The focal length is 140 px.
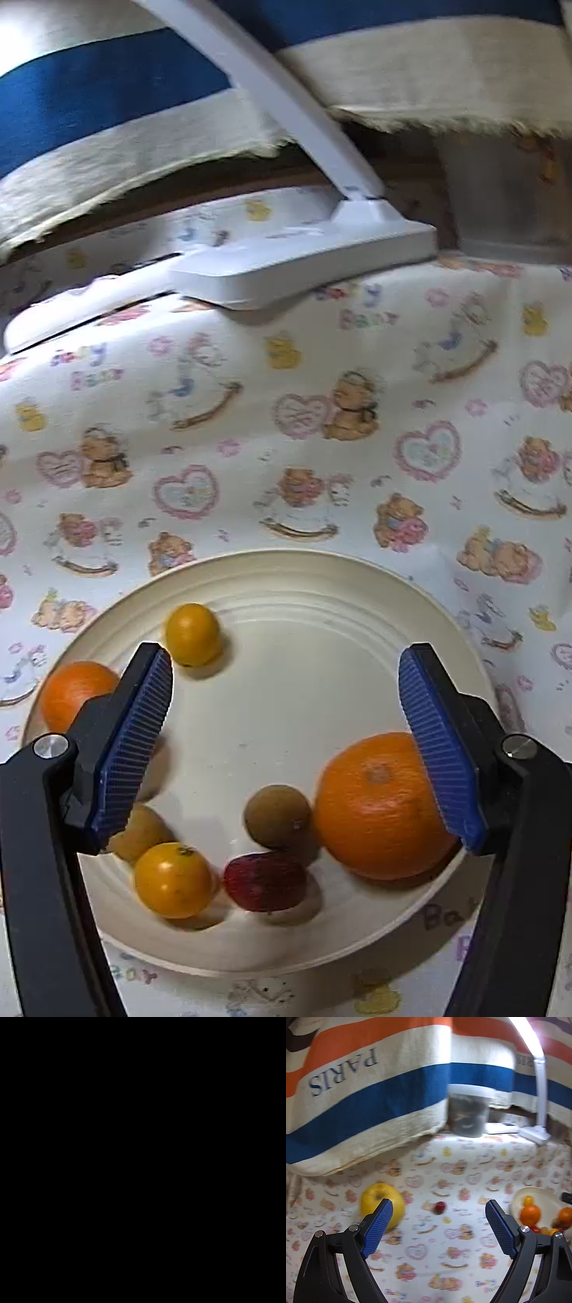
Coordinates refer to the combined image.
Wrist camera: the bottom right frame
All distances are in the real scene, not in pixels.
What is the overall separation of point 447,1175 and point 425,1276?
200 mm

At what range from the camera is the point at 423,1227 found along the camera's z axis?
0.776 feet

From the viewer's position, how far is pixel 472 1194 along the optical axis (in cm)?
30.0

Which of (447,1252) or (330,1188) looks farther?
(330,1188)

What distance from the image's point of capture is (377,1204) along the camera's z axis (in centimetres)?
20.0

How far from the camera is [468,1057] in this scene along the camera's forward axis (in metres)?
0.242

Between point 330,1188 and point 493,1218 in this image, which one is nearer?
point 493,1218

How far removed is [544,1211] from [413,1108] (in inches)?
14.54

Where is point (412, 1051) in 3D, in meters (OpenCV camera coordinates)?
(-0.028, -0.162, 0.154)

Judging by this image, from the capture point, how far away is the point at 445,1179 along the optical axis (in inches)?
11.16

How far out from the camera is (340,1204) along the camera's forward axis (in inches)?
10.32

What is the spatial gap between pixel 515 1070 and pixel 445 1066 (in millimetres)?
275

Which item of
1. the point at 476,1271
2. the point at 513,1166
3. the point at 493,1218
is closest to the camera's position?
the point at 493,1218

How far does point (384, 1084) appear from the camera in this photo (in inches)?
6.76

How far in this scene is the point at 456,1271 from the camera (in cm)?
15.1

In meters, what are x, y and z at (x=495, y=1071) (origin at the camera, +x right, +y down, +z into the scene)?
(0.152, -0.212, 0.241)

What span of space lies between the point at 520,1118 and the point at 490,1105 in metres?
0.161
